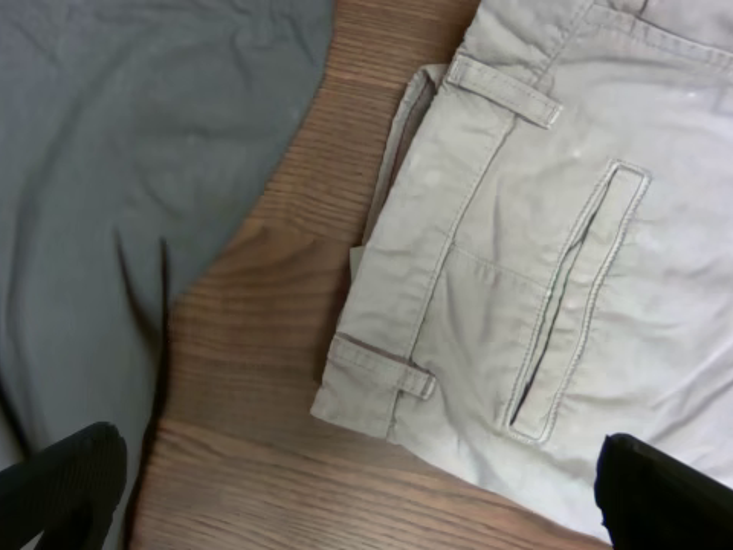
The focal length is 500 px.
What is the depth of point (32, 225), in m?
0.25
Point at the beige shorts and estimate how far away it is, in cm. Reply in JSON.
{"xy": [600, 287], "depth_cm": 26.6}
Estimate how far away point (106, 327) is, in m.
0.25
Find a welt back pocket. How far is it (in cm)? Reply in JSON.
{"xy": [561, 330], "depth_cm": 26.4}
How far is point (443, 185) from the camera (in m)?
0.27
